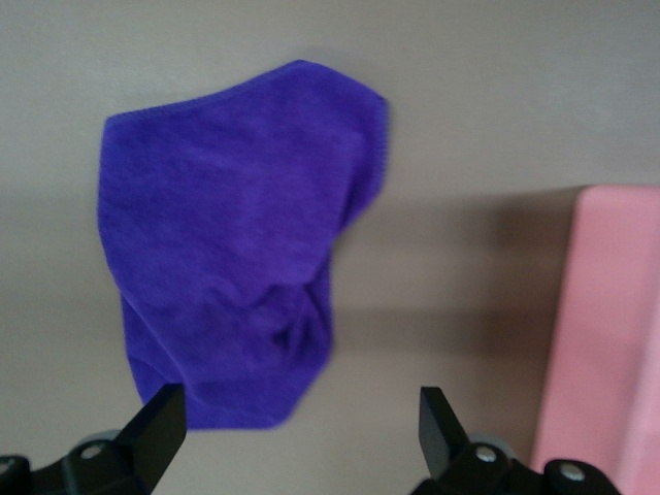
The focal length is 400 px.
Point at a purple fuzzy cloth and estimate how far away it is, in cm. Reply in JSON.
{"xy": [230, 190], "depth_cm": 27.6}
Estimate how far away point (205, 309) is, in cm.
28.6
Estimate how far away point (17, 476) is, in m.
0.10
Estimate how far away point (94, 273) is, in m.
0.30
